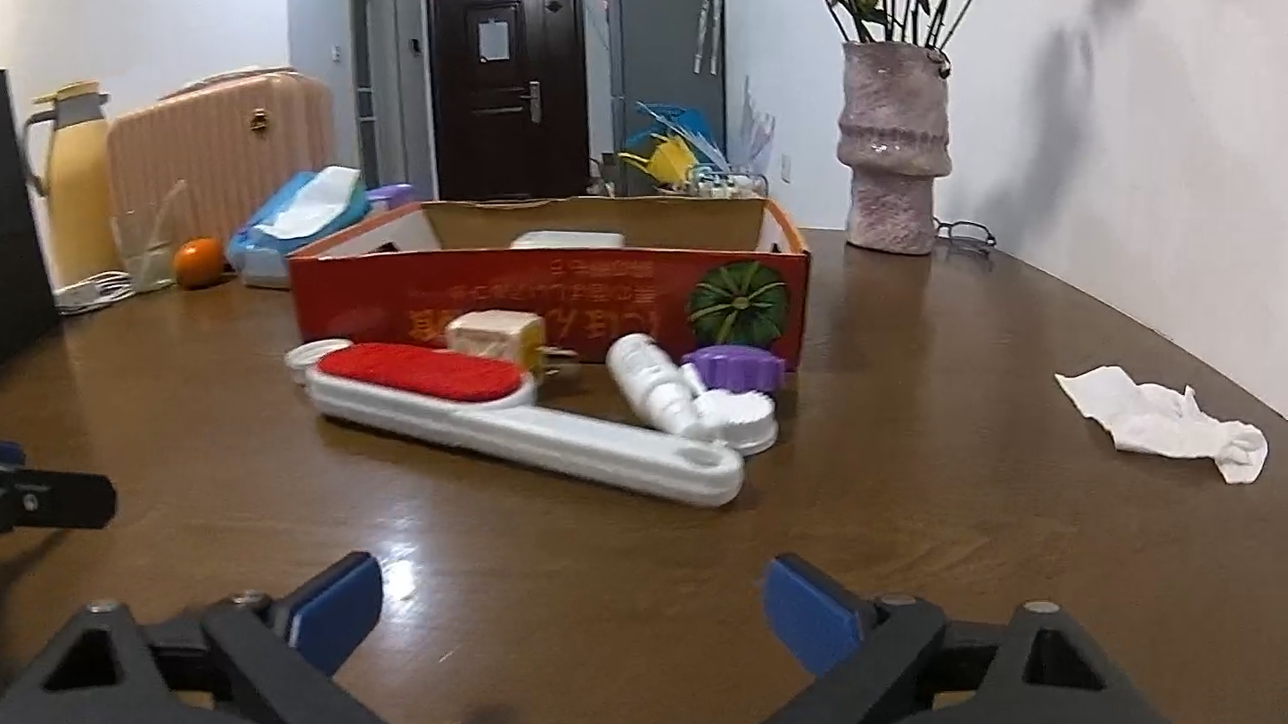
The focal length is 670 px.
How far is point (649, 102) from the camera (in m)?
2.958
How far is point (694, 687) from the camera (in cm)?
17.3
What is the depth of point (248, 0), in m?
2.340
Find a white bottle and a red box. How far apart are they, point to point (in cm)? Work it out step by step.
White bottle: pixel (652, 382), depth ≈ 30.6 cm
Red box: pixel (701, 274), depth ≈ 35.6 cm
Gap in the image plane ≈ 7.0 cm
Depth gap = 35.6 - 30.6 = 5.0 cm
Distance = √(gap in the image plane² + depth gap²) = √(7.0² + 5.0²) = 8.6 cm
